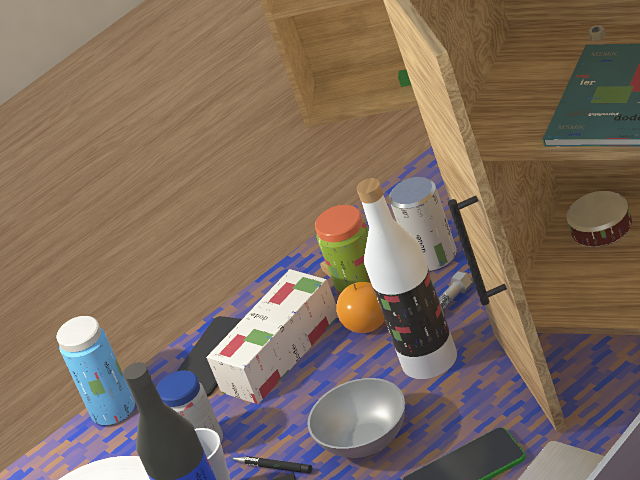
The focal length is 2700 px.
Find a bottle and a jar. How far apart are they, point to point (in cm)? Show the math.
Bottle: pixel (405, 290), depth ≈ 347.5 cm
Jar: pixel (95, 370), depth ≈ 361.6 cm
Offset in the image plane ≈ 42.5 cm
Depth offset = 361.6 - 347.5 = 14.1 cm
Total distance = sqrt(offset in the image plane^2 + depth offset^2) = sqrt(42.5^2 + 14.1^2) = 44.8 cm
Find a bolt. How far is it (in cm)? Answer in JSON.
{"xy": [455, 288], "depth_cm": 366.5}
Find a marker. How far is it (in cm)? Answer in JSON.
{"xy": [274, 464], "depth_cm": 350.7}
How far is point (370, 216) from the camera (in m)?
3.431
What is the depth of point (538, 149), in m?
3.365
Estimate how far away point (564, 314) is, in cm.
356.9
